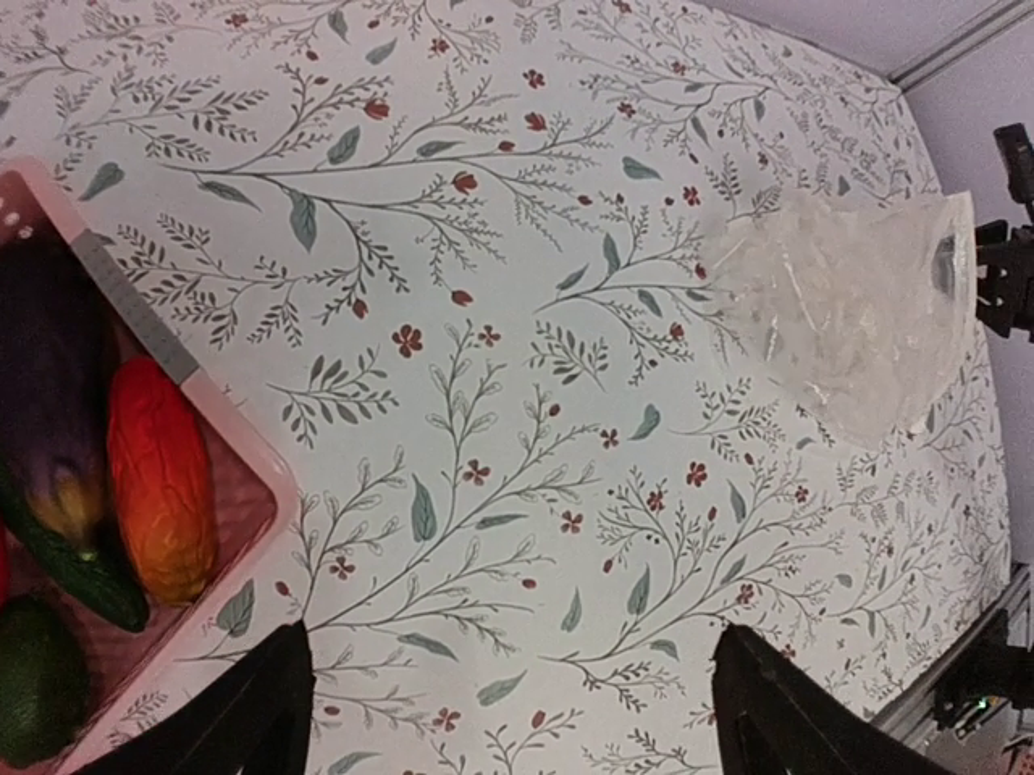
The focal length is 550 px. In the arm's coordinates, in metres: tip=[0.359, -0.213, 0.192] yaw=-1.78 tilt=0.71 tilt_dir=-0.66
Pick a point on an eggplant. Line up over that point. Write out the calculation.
Eggplant: at (55, 326)
Where the gripper would land: (387, 544)
Gap right in the picture: about -0.156 m
Gap up in the picture: about 0.088 m
Picture right, in the arm's axes = (cos(yaw), sin(yaw)) = (cos(-1.78), sin(-1.78)) = (-0.208, -0.978)
Picture up, in the arm's axes = (-sin(yaw), cos(yaw)) = (0.978, -0.208)
Move = gap right * picture right + gap up * picture up = -0.156 * (-0.208, -0.978) + 0.088 * (0.978, -0.208) = (0.119, 0.134) m
Goal = tip + move = (0.359, -0.213) + (0.119, 0.134) = (0.478, -0.079) m
Distance to move = sqrt(0.119^2 + 0.134^2) = 0.179 m
Lined up before moving (within 0.02 m)? 0.179 >= 0.02, so no
